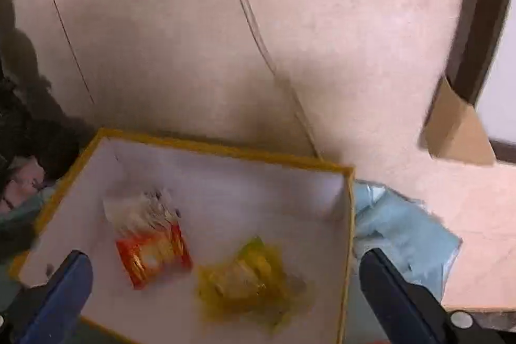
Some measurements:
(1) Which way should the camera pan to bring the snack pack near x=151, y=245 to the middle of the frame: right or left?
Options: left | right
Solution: left
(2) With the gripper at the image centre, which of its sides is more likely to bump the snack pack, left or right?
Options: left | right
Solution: left
